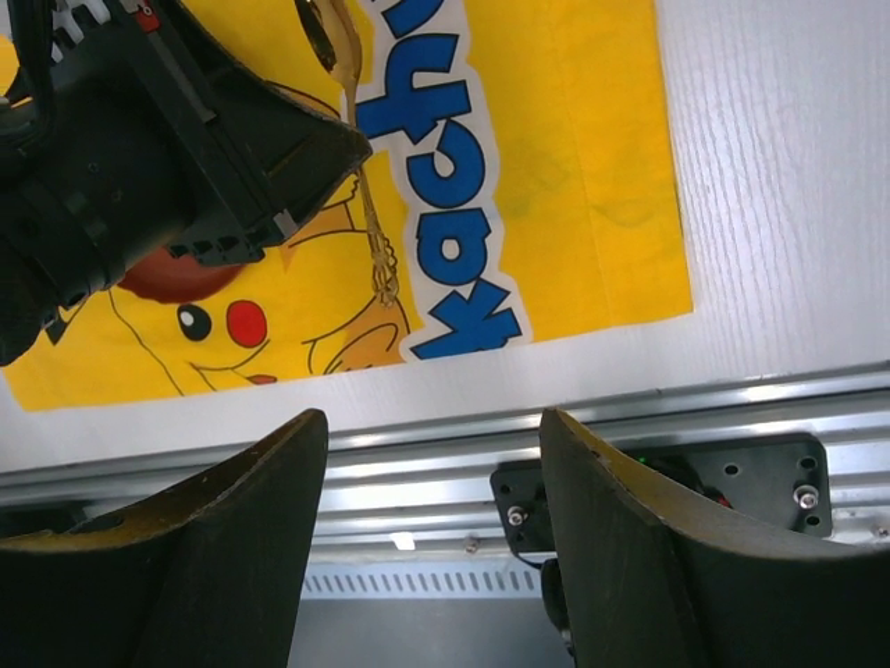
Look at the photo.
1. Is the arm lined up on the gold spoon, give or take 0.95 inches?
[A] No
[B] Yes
A
